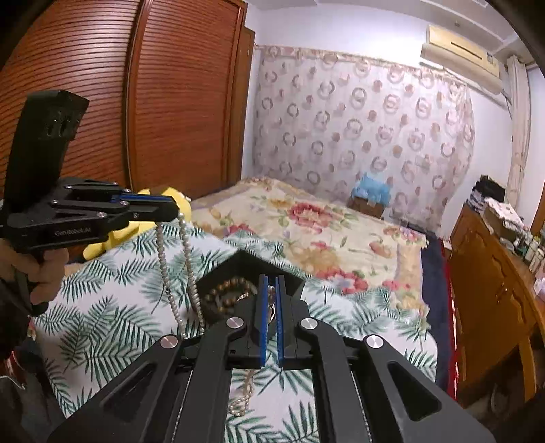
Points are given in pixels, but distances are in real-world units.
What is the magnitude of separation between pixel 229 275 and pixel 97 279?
288 millimetres

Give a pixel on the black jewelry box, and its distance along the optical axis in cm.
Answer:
(245, 262), 36.1 cm

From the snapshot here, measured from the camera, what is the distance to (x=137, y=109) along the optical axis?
678 mm

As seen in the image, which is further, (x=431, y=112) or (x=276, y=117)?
(x=276, y=117)

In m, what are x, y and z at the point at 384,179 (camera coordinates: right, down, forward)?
(1.093, -0.487, 1.792)

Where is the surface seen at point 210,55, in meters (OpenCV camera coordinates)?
(-0.353, -1.006, 0.858)

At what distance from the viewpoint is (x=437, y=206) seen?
60.86 inches

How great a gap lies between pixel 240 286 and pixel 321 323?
0.910 feet

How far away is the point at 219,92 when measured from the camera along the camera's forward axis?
1.074 metres

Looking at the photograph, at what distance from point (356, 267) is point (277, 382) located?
734 millimetres

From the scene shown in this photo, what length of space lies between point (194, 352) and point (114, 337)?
11.60 inches

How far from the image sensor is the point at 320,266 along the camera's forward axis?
2.759 ft

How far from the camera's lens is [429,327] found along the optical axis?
570 mm

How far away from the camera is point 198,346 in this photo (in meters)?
0.065

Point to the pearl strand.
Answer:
(247, 393)

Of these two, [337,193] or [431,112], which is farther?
[337,193]

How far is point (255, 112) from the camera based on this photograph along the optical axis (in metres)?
2.090

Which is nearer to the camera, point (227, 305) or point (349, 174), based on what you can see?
point (227, 305)

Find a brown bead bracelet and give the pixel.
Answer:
(224, 293)

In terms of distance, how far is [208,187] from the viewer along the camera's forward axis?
134.3 centimetres
